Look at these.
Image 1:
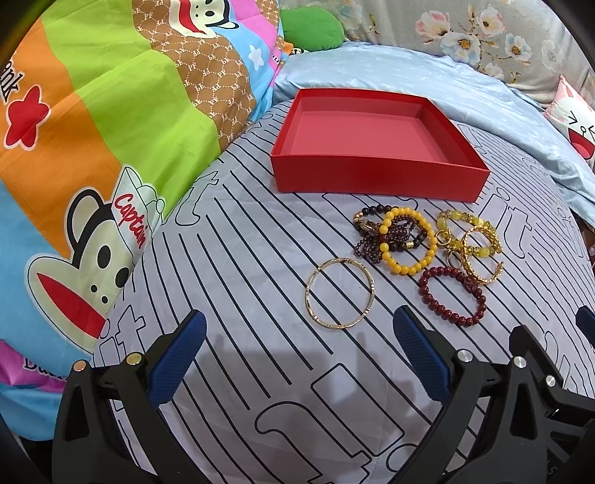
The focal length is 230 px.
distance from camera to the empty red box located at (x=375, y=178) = 0.221 m
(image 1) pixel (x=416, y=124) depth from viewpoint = 0.336 m
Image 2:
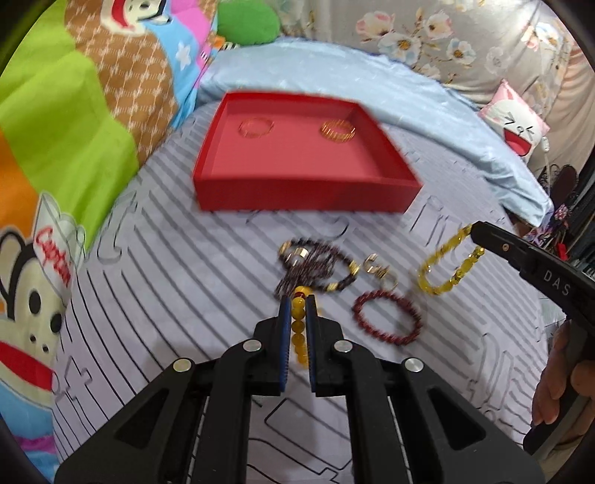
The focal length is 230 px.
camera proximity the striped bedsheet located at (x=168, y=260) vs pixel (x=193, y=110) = The striped bedsheet located at (x=168, y=260)
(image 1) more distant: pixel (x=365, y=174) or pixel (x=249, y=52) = Pixel (x=249, y=52)
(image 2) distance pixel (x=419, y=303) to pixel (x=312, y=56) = 0.843 m
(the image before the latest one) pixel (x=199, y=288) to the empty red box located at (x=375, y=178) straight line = 0.203 m
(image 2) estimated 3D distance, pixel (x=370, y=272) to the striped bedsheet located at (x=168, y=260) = 0.195 m
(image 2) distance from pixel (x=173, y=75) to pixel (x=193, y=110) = 0.103 m
